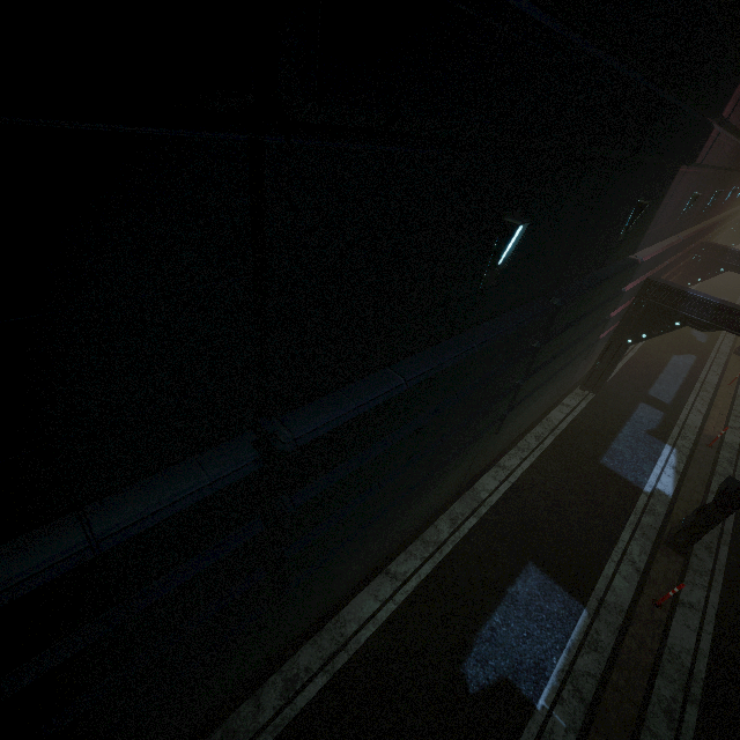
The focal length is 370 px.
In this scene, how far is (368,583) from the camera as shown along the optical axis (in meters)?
8.05

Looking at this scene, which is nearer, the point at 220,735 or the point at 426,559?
the point at 220,735

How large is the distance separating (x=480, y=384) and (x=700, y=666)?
313 inches

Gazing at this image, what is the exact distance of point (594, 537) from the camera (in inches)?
388

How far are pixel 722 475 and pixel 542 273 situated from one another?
12361 mm

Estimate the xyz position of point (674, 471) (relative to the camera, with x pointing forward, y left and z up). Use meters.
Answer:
(12.37, -10.18, -3.38)

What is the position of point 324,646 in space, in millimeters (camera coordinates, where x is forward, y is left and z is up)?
(7012, 866, -5248)

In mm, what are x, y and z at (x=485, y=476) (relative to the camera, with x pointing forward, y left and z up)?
(10945, -3403, -3164)

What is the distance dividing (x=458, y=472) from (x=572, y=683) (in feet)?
14.5

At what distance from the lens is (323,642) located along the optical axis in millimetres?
7070

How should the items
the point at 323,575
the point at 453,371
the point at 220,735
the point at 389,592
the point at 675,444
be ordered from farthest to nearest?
the point at 675,444 > the point at 389,592 > the point at 220,735 > the point at 323,575 > the point at 453,371

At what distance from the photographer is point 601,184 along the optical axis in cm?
575

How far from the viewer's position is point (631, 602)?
28.2ft

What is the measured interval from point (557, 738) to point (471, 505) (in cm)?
455

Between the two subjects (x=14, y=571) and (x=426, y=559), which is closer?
(x=14, y=571)

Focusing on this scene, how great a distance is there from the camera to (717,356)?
2020 centimetres

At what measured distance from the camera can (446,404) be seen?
553 centimetres

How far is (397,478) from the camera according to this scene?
18.2ft

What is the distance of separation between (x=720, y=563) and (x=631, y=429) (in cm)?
503

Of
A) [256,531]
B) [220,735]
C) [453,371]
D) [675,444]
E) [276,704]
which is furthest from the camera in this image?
[675,444]

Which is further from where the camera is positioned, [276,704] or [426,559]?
[426,559]

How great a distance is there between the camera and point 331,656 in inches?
272

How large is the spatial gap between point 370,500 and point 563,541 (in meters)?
7.12
